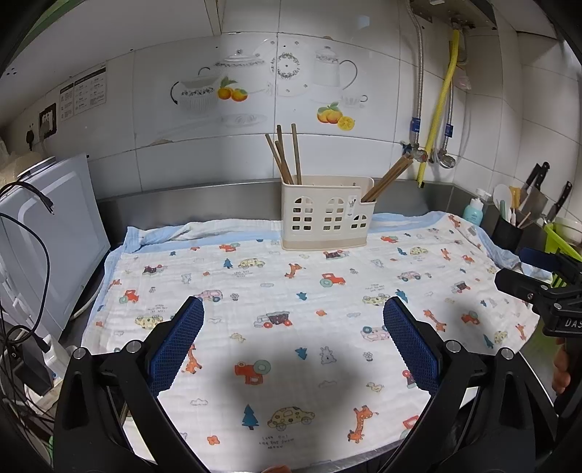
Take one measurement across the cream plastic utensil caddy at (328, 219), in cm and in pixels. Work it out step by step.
Real size ≈ 15.5 cm
Edges: (328, 176), (328, 249)
Apparent size = 249 - 176 = 73 px
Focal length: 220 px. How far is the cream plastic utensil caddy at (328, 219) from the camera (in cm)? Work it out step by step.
Depth = focal length · real size / apparent size = 220 · 15.5 / 73 = 46.7 cm
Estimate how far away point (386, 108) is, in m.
0.488
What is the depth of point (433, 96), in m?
0.480
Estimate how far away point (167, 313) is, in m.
0.297
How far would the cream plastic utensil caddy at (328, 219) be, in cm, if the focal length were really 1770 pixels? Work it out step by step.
Depth = focal length · real size / apparent size = 1770 · 15.5 / 73 = 375.8 cm
